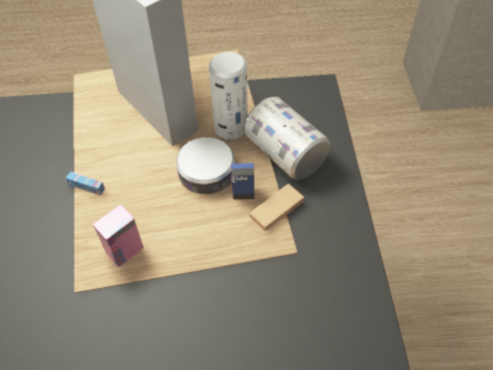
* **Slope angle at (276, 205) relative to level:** 0°
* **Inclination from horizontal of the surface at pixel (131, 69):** 90°
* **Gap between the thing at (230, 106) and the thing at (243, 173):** 89 mm
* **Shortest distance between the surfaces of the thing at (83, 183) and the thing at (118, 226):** 83 mm
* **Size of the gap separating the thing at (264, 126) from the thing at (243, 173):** 38 mm
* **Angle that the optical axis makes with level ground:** 54°
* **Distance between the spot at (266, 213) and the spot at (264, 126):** 124 mm
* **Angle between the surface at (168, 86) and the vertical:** 0°
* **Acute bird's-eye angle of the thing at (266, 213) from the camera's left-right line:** 41°
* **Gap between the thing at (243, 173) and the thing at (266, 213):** 18 mm
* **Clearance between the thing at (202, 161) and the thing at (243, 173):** 5 mm
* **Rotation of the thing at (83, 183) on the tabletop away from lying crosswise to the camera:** 21°
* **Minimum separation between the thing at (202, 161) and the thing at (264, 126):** 33 mm
